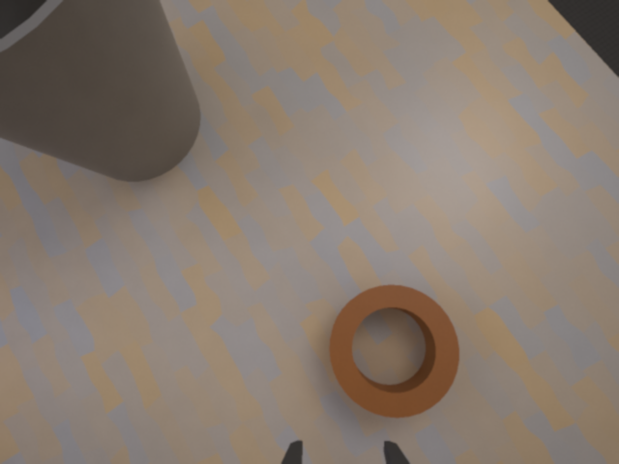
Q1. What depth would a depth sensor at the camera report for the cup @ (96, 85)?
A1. Around 11.9 centimetres.

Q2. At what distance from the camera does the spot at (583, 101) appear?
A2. Around 19.5 centimetres.

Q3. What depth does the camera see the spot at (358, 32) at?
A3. Around 20.9 centimetres.

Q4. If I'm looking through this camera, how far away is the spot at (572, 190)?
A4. Around 18.7 centimetres.

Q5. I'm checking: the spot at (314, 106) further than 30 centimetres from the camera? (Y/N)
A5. N.

